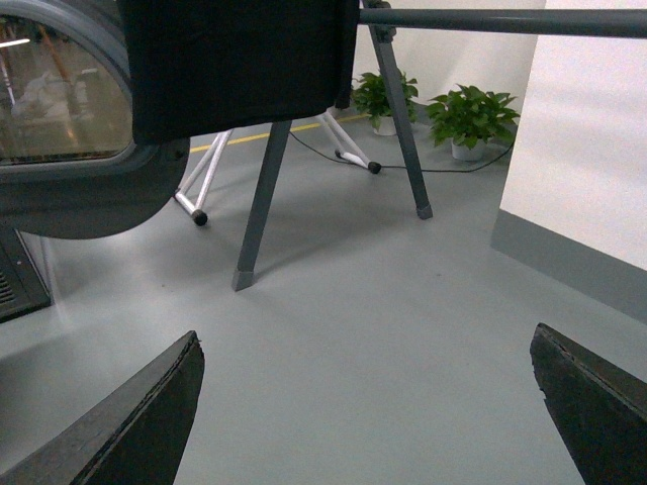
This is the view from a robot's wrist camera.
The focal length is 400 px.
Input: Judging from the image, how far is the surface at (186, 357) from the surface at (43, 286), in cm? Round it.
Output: roughly 115 centimeters
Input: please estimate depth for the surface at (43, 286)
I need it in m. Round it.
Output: It's 1.02 meters away.
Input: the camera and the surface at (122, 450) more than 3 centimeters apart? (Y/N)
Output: Y
